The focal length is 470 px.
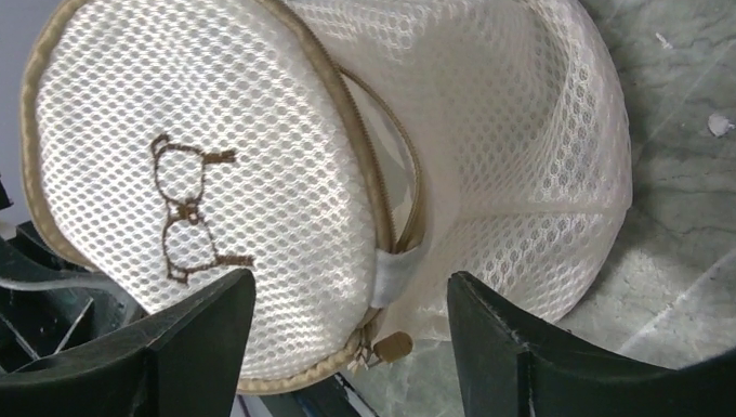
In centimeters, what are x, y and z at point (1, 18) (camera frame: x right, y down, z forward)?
(-40.3, -20.8, 51.8)

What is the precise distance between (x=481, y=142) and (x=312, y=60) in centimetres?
6.2

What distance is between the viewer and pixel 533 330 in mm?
91

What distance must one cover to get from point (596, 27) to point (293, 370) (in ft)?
0.53

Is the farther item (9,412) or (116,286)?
(116,286)

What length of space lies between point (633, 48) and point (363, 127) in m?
0.09

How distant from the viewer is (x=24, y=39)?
53.4cm

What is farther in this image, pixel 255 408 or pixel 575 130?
pixel 255 408

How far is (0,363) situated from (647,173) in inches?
11.83

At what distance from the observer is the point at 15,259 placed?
238 millimetres

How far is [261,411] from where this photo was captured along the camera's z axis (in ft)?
1.57

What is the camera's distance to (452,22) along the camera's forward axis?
0.15 m

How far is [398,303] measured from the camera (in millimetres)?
168

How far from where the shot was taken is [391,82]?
147mm

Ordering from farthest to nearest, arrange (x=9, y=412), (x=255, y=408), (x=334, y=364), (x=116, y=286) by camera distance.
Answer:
(x=255, y=408) > (x=116, y=286) > (x=334, y=364) > (x=9, y=412)

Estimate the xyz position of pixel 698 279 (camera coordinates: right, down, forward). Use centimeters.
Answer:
(10.3, 2.2, 14.3)

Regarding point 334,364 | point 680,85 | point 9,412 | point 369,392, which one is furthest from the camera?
point 369,392

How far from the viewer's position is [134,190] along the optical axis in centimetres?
17.6

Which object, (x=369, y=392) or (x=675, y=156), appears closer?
(x=675, y=156)

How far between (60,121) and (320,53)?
0.358 ft

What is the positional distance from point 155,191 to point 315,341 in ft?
0.27

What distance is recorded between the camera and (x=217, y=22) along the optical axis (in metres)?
0.15

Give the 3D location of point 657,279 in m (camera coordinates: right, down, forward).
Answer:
(0.096, 0.024, 0.153)
